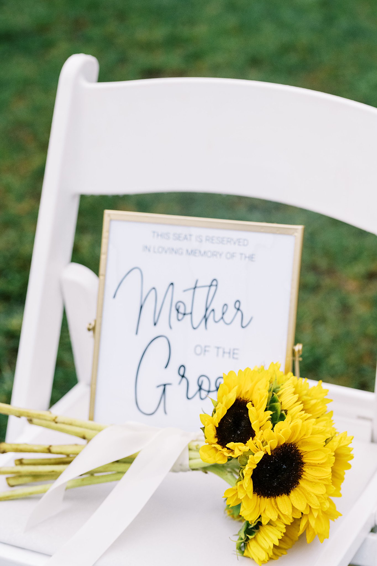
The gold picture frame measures 223 millimeters across.
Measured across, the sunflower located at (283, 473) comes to 107 millimeters.
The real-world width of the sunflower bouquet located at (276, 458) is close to 165 millimeters.
